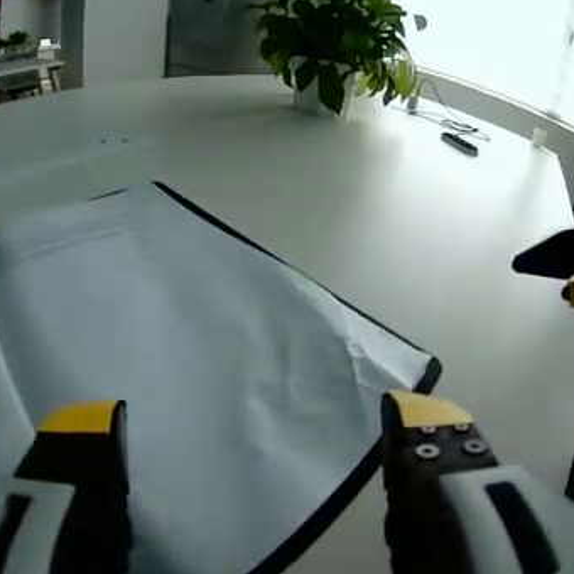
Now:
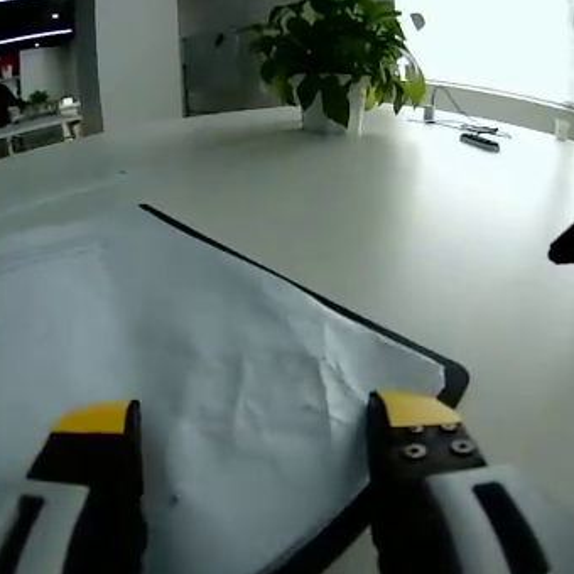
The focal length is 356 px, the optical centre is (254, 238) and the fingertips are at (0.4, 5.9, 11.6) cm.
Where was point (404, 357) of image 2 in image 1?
[396, 349]
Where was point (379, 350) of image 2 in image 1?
[378, 342]
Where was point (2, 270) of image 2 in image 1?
[37, 253]
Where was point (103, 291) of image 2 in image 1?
[139, 277]
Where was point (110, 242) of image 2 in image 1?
[138, 226]
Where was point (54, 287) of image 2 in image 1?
[91, 272]
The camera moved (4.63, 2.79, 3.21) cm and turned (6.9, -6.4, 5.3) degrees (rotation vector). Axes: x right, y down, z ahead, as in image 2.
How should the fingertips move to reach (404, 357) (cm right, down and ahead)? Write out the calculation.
In image 1: (396, 349)
Lens distortion: too large to triangulate
Depth ≈ 13.6 cm
Right of the camera ≈ 6.4 cm
Down from the camera ≈ 5.1 cm
From the fingertips = (right, down, depth) − fingertips = (6.4, 5.1, 13.6) − (0.4, 5.9, 11.6) = (6.0, -0.8, 2.0) cm
Between the fingers? no
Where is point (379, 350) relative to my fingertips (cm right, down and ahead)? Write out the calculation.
In image 1: (378, 342)
Lens distortion: too large to triangulate
Depth ≈ 14.0 cm
Right of the camera ≈ 5.3 cm
Down from the camera ≈ 4.8 cm
From the fingertips = (right, down, depth) − fingertips = (5.3, 4.8, 14.0) − (0.4, 5.9, 11.6) = (4.9, -1.1, 2.4) cm
Between the fingers? no
